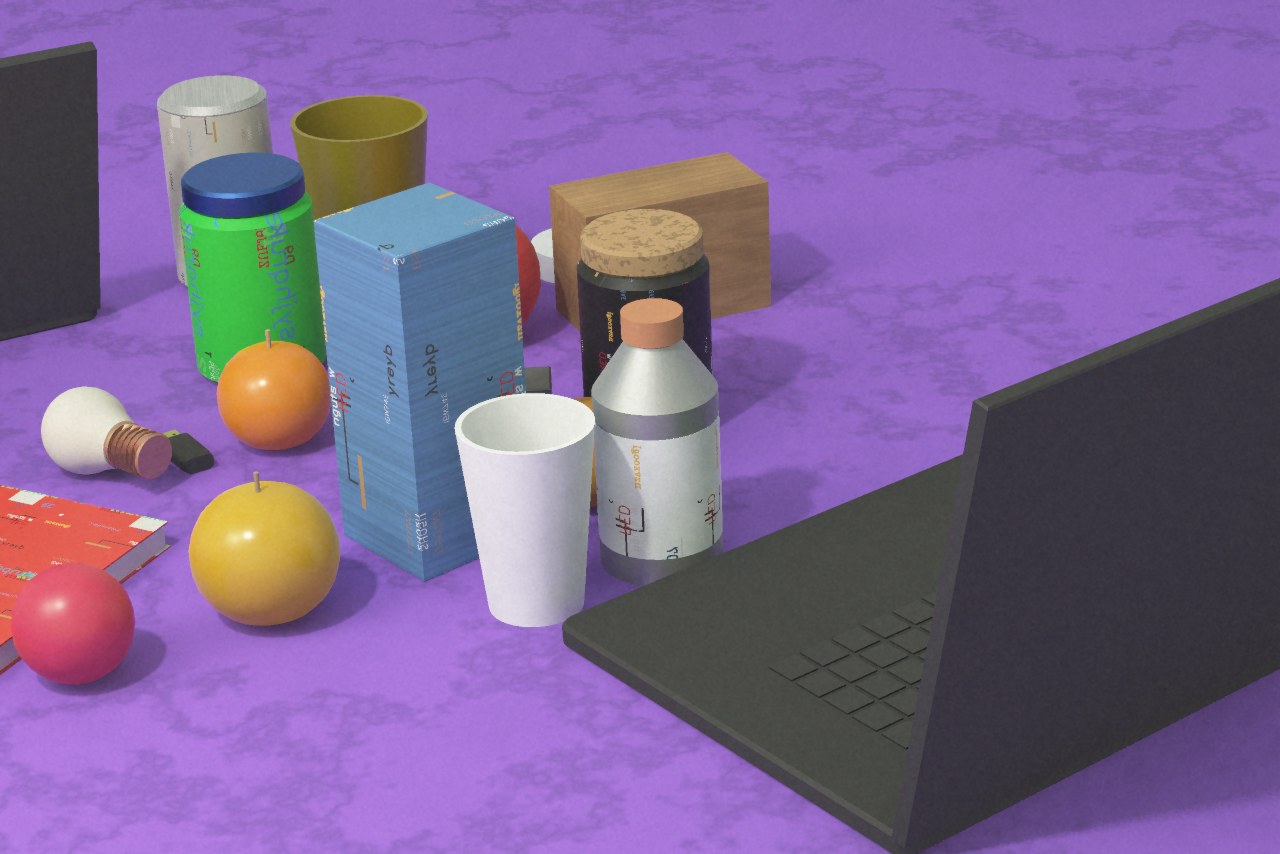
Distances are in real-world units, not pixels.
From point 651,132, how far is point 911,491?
596 mm

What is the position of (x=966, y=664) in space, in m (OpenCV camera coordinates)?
(0.129, 0.094, 1.124)

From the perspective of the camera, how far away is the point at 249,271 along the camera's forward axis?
62.18 inches

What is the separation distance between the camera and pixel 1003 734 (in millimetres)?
1170

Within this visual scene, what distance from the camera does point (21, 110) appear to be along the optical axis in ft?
5.212

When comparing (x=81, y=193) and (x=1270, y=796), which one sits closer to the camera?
(x=1270, y=796)

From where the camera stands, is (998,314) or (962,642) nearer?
(962,642)

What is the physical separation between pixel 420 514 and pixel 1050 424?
1.358 ft

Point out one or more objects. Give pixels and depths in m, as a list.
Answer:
- USB stick (189, 453): 1.525 m
- ball (73, 623): 1.297 m

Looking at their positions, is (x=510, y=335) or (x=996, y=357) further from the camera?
(x=996, y=357)

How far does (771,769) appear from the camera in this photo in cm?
123.0

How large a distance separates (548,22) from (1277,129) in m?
0.587

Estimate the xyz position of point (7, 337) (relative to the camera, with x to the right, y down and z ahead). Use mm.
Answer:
(-377, -53, 1695)

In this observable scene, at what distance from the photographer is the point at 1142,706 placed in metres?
1.233

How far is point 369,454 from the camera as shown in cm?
140.7

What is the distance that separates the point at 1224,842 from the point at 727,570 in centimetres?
30.2

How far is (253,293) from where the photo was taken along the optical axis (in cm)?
158.5

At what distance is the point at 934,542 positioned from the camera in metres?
1.396
